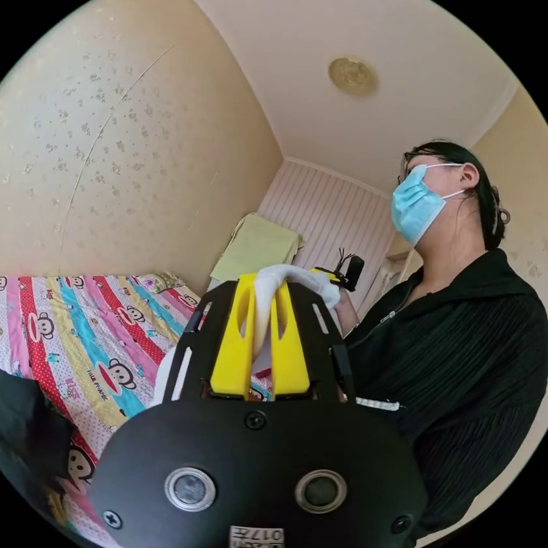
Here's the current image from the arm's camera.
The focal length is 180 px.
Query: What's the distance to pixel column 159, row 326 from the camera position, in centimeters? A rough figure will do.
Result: approximately 126 cm
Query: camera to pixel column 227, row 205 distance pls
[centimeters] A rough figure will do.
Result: approximately 256 cm
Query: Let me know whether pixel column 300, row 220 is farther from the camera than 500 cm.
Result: no
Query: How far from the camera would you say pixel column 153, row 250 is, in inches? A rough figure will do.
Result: approximately 70 in
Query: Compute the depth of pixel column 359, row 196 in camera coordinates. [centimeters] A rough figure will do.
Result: approximately 289 cm
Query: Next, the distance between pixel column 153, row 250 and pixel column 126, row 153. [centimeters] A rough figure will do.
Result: approximately 108 cm
